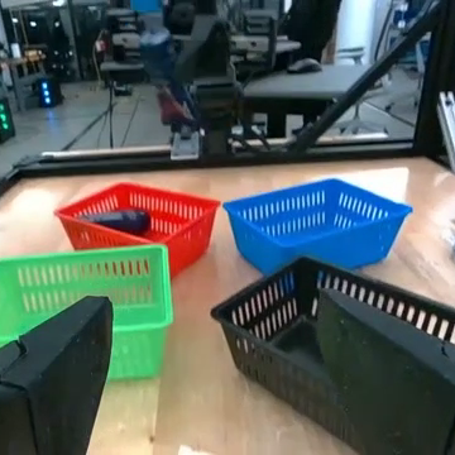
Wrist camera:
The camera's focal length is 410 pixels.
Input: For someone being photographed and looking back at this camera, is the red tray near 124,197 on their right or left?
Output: right
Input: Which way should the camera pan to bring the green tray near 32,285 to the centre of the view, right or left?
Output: left
